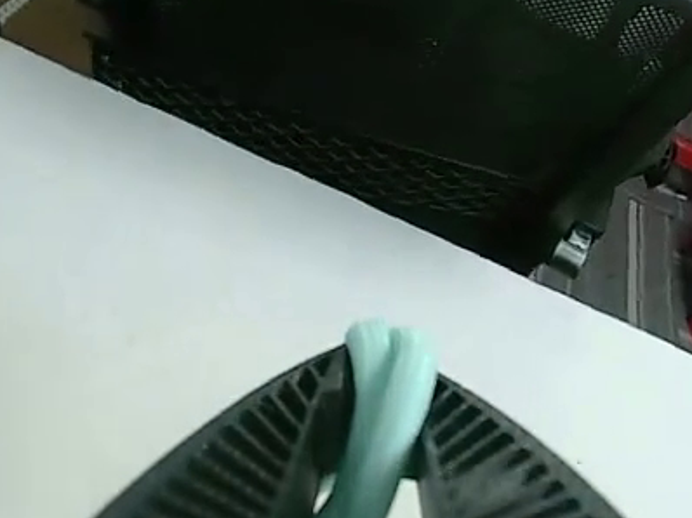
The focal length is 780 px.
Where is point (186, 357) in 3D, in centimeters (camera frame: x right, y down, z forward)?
(-7.3, 4.5, 37.0)

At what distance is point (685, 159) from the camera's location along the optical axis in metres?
1.87

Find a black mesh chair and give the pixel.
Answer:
(414, 49)

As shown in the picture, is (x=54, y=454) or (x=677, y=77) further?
(x=677, y=77)

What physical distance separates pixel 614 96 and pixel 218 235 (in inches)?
10.04

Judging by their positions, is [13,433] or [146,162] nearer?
[13,433]

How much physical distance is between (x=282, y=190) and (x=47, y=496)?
0.21 meters

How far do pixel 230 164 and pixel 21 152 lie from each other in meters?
0.11

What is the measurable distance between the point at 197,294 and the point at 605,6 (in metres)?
0.26

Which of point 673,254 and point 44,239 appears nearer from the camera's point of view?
point 44,239

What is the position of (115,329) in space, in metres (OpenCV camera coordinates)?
(-0.104, 0.032, 0.367)

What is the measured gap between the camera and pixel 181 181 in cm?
43.7

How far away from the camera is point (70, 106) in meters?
0.45

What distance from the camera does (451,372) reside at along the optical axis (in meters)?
0.41

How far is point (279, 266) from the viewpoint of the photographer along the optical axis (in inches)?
16.58

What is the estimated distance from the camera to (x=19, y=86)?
44.3 centimetres

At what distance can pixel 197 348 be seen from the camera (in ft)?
1.23

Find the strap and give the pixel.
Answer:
(371, 426)

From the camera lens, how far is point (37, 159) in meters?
0.42
